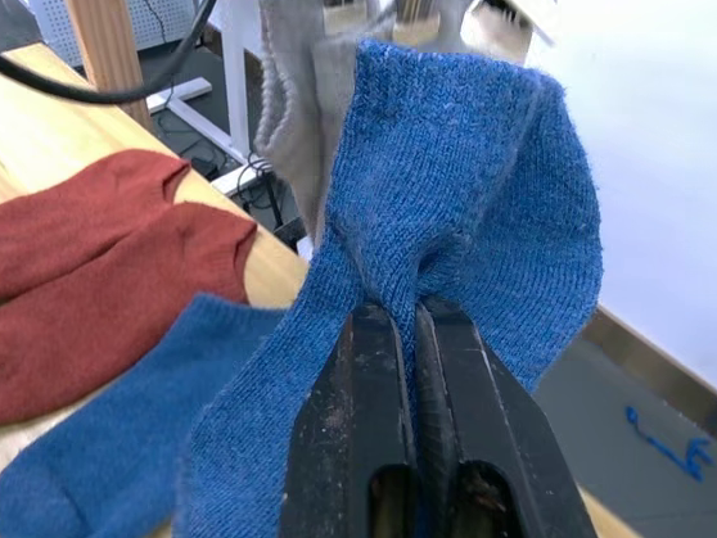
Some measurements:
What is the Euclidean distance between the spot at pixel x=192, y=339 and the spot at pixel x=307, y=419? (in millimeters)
Looks like 225 millimeters.
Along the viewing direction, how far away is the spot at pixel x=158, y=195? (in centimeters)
Around 34.7 centimeters.
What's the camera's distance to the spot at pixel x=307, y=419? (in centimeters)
Roughly 6.7 centimeters.
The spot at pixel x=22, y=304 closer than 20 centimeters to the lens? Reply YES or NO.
NO
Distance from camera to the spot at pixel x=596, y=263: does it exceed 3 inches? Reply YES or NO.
YES
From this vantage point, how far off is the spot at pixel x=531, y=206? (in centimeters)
The depth is 11.3 centimeters.
